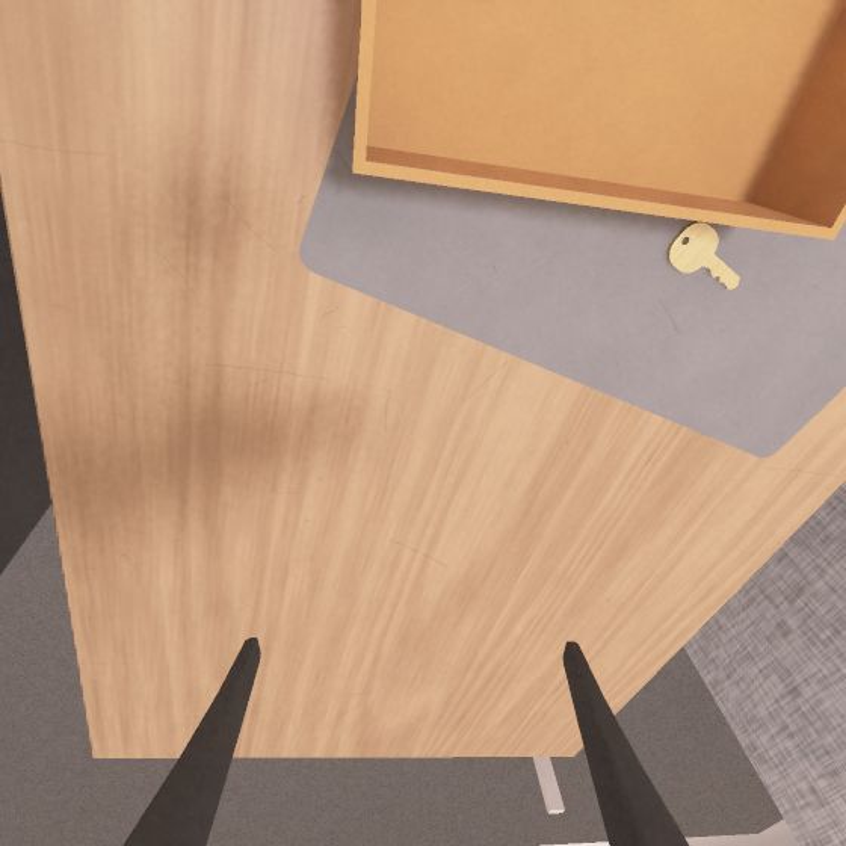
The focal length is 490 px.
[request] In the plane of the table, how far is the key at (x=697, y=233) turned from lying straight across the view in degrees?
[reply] 34 degrees
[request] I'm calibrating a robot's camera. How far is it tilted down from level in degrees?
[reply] 55 degrees
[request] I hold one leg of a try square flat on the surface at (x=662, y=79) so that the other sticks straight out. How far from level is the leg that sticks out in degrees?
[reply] 90 degrees
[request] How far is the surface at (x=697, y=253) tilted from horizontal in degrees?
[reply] 0 degrees
